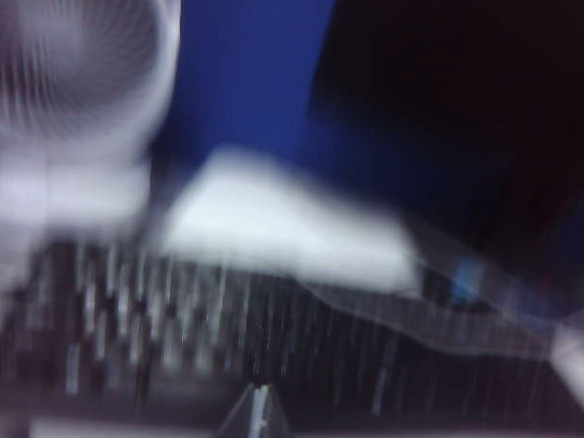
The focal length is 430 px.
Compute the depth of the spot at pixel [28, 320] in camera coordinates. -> ~24.9cm.
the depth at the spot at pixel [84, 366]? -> ~23.8cm.
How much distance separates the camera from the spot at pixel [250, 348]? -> ~27.8cm.
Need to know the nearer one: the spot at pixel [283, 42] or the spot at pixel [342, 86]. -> The spot at pixel [342, 86].
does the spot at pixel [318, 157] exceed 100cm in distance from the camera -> No.
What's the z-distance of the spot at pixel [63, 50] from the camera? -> ~40.9cm.
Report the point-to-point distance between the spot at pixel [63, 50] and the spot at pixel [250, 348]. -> ~33.0cm.
